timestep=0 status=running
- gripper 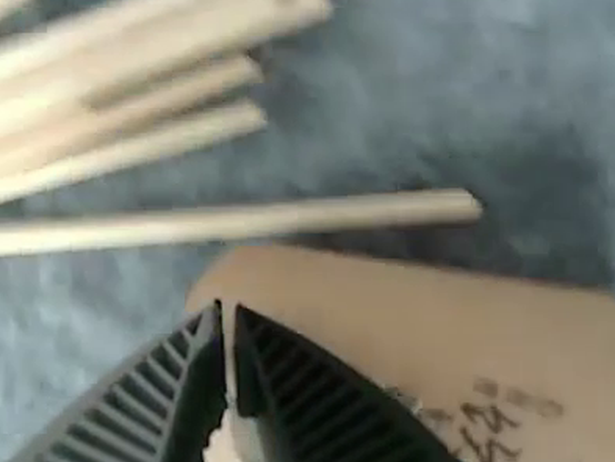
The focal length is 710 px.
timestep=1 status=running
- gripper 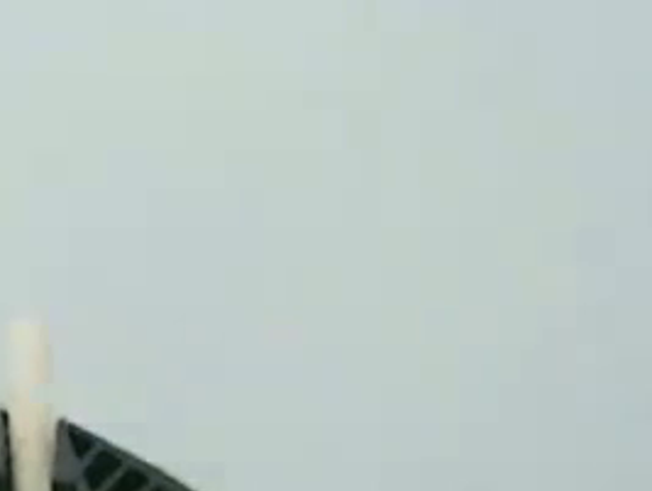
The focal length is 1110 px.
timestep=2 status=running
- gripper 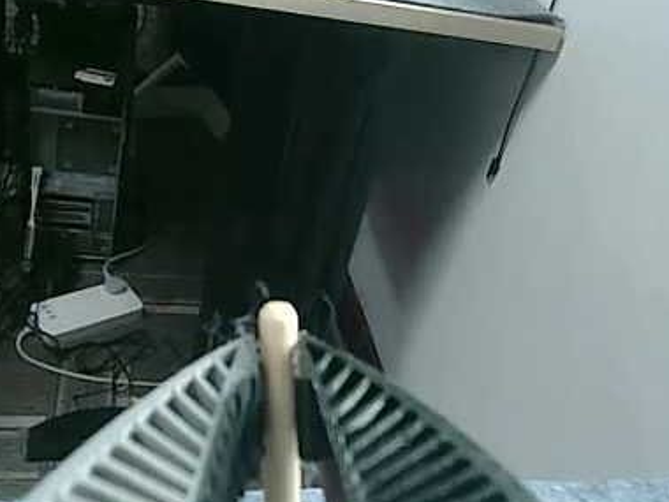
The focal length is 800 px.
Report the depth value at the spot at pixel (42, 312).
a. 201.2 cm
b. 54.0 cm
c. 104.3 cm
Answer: c.
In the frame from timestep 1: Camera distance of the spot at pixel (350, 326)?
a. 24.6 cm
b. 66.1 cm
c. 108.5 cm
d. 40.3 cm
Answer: d.
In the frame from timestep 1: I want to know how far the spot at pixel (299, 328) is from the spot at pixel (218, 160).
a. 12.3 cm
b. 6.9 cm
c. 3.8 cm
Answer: b.
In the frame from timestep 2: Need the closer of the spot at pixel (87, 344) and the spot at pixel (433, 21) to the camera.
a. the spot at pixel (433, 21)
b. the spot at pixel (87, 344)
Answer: a.
